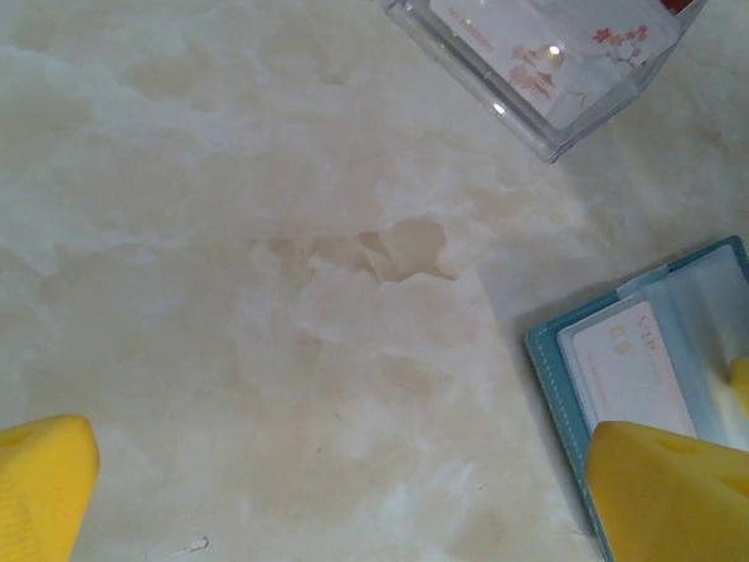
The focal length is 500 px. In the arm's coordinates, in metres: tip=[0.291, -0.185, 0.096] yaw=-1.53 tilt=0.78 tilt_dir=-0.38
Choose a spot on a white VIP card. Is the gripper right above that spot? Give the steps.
White VIP card: pixel (563, 25)
Going straight down, the gripper lands at: (249, 417)
Gap right in the image ≈ 0.118 m
Gap up in the image ≈ 0.159 m
Image right, in the arm's axes = (cos(yaw), sin(yaw)) = (cos(-1.53), sin(-1.53)) = (0.041, -0.999)
Image up, in the arm's axes = (-sin(yaw), cos(yaw)) = (0.999, 0.041)
Move = gap right × image right + gap up × image up = 0.118 × (0.041, -0.999) + 0.159 × (0.999, 0.041) = (0.164, -0.111) m
Goal = tip + move = (0.291, -0.185) + (0.164, -0.111) = (0.455, -0.296) m
Distance to move = √(0.164² + (-0.111)²) = 0.198 m
Lined up (within 0.02 m)? 0.198 ≥ 0.02, so no
